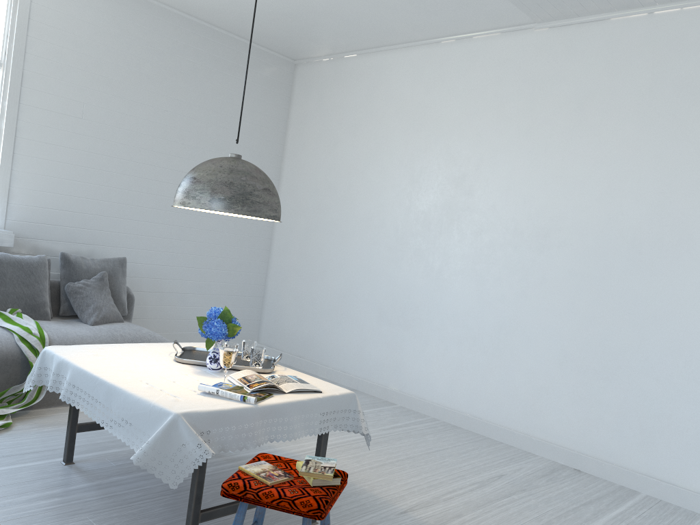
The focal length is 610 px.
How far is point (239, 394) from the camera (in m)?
2.946
